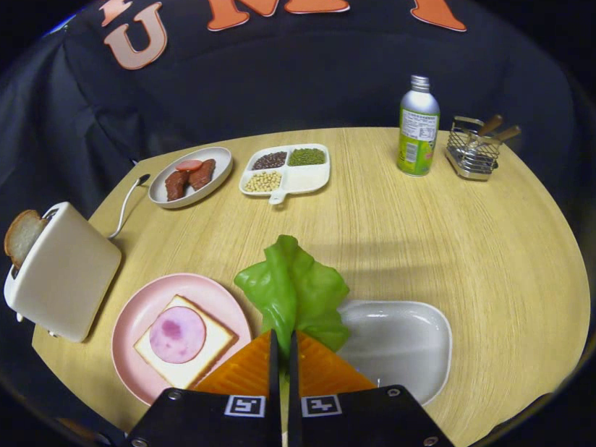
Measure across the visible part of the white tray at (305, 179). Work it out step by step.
Real size ≈ 16.4 cm
Opposite edges: (239, 180), (329, 168)
Apparent size = √((329 - 239)² + (180 - 168)²) = 91 px
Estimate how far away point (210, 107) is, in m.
0.657
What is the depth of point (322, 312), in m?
0.152
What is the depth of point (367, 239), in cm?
29.5
